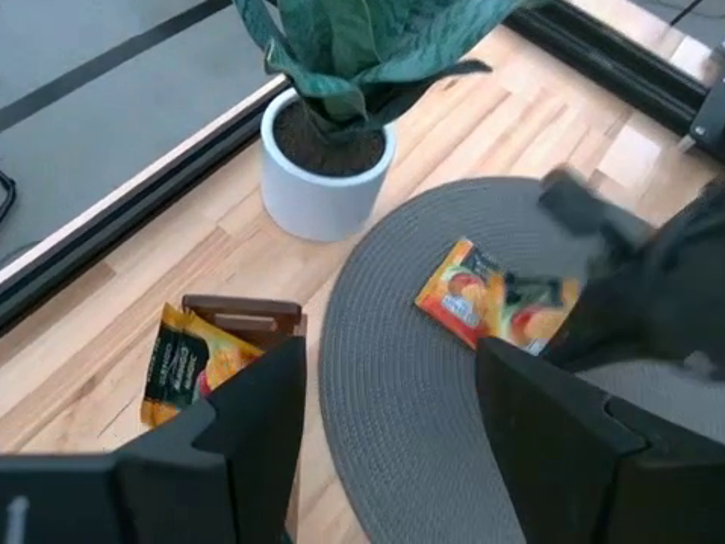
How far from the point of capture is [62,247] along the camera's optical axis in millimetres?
329

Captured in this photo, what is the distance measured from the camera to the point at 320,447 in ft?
1.04

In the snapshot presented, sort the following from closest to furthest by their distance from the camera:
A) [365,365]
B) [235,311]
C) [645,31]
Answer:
[235,311], [365,365], [645,31]

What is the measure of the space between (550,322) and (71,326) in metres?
0.35

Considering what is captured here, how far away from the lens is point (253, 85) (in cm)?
156.9

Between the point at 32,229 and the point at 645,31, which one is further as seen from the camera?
the point at 32,229

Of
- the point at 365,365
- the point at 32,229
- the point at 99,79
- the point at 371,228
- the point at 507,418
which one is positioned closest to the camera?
the point at 507,418

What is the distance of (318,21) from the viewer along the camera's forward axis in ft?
0.88

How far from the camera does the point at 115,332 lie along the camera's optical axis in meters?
0.33

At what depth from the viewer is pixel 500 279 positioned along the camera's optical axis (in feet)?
1.30

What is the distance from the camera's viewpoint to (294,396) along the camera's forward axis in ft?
0.29

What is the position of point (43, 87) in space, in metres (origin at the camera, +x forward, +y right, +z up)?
(1.409, -0.942, 0.545)

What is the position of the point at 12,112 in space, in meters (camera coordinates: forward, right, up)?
(1.347, -0.988, 0.449)

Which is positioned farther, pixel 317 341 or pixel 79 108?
pixel 79 108

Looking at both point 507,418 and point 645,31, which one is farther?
point 645,31

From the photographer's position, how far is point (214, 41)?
1.63 meters

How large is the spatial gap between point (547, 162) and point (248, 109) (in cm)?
28.3

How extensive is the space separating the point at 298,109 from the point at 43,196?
119.5cm

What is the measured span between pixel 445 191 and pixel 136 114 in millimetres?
1303

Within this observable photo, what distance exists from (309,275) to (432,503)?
179 mm

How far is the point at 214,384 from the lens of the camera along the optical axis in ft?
0.93

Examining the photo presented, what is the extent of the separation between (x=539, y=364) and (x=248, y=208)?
1.092 ft

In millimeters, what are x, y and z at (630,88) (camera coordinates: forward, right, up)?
(535, 289, 198)
